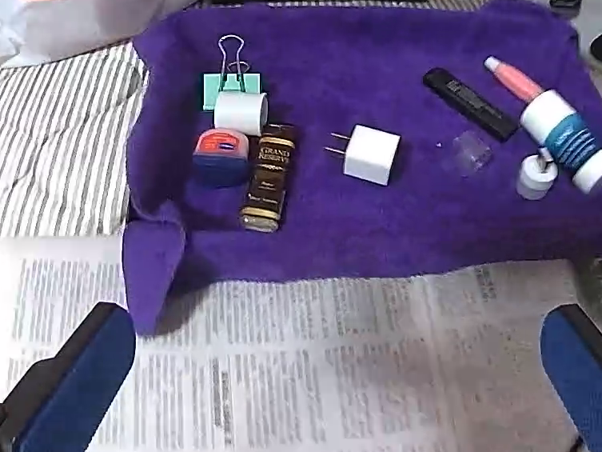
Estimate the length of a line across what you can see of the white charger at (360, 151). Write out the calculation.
True size ≈ 3.2 cm
Edges: (353, 177), (368, 127)
Size in the image = √((368 - 353)² + (177 - 127)²) = 52 px
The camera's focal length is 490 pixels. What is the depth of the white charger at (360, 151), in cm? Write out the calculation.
Distance from the camera = focal length × true size / size in the image = 490 × 3.2 / 52 = 30.2 cm
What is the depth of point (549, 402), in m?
0.232
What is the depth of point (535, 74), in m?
0.387
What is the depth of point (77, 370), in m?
0.079
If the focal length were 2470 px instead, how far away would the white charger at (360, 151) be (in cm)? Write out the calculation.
Distance from the camera = focal length × true size / size in the image = 2470 × 3.2 / 52 = 152.0 cm
